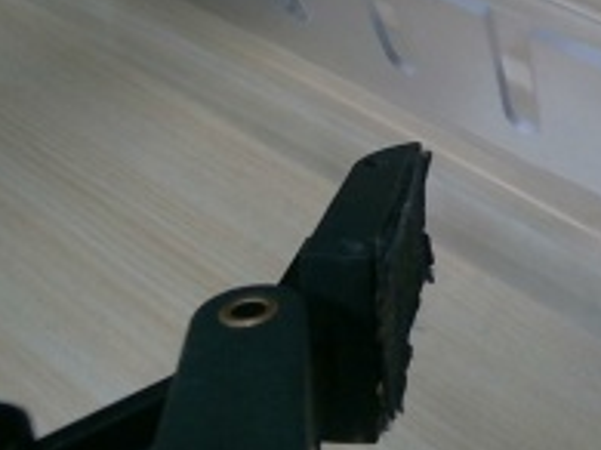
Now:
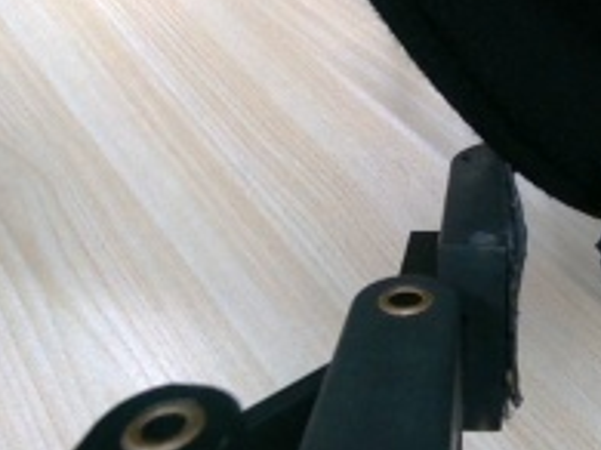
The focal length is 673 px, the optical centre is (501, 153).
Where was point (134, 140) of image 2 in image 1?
out of view
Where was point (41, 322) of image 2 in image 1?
out of view
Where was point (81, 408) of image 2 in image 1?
out of view
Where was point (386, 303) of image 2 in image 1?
on the gripper
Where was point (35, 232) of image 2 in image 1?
out of view
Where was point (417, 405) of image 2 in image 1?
on the gripper
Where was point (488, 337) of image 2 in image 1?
on the gripper
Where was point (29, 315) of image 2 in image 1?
out of view
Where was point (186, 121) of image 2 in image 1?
out of view
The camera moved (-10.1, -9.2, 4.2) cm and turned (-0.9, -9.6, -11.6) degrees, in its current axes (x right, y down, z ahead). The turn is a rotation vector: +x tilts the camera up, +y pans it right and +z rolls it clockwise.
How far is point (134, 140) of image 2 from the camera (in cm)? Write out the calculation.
Match in image 1: out of view, so can't triangulate
Estimated depth ≈ 24.9 cm
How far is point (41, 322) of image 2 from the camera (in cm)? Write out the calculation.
Match in image 1: out of view, so can't triangulate
Estimated depth ≈ 21.6 cm
